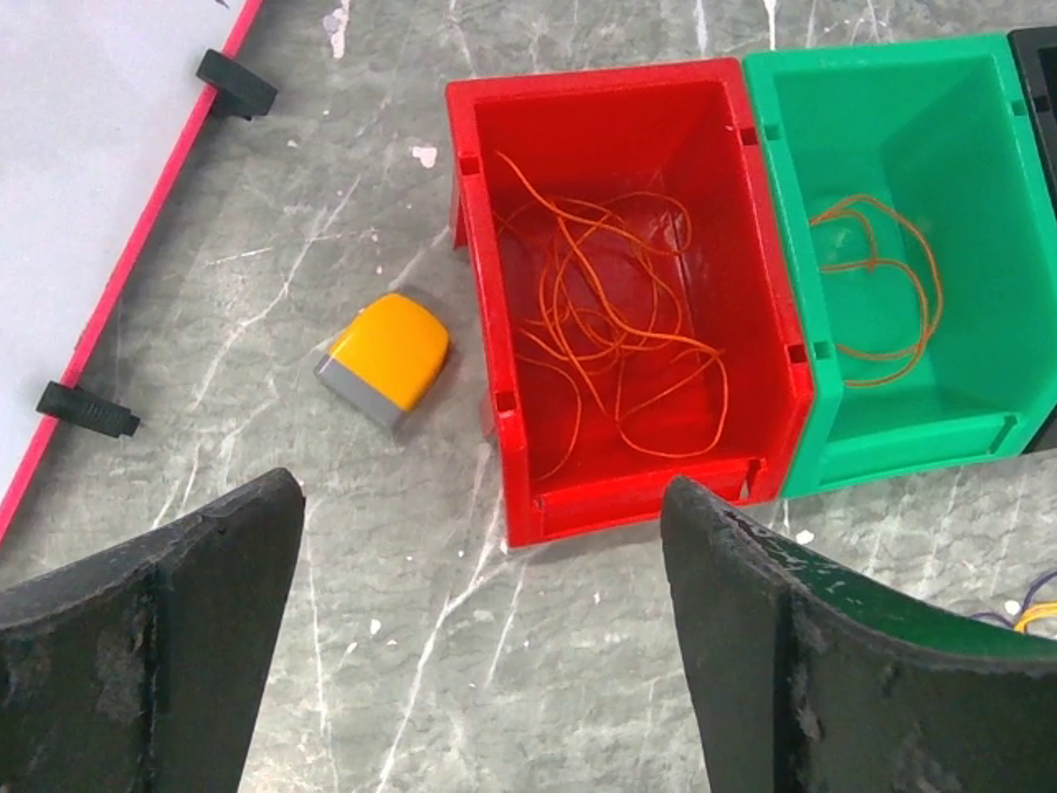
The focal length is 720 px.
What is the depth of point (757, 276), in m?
0.278
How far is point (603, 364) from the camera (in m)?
0.336
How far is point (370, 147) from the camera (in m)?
0.344
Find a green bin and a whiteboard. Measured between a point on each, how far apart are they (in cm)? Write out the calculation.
Green bin: pixel (892, 119), depth ≈ 34.0 cm
Whiteboard: pixel (2, 111), depth ≈ 24.9 cm
Difference in the image plane ≈ 36.5 cm
Depth difference = 34.0 - 24.9 = 9.1 cm
Distance = sqrt(difference in the image plane^2 + depth difference^2) = sqrt(36.5^2 + 9.1^2) = 37.6 cm
